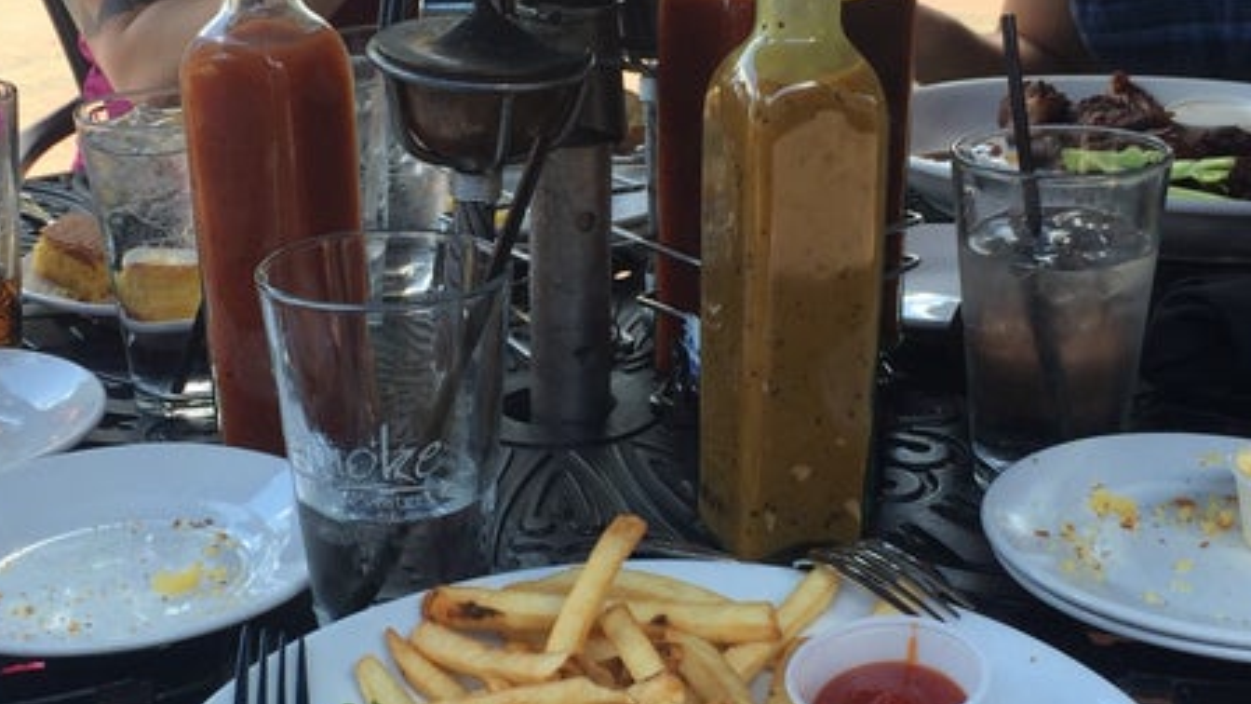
Measure how much further back the red hot sauce bottle at 705,32 is relative to point 889,680.
approximately 0.188 m
For the log: distance between the red hot sauce bottle at 705,32 and the hot sauce bottle at 791,241?
approximately 0.136 m
distance camera the glass with straw at 1054,277
approximately 1.027 m
Estimate the distance from the camera to the hot sauce bottle at 791,241.
approximately 0.949 m
From the camera, how far is point 1076,571?
approximately 0.939 m
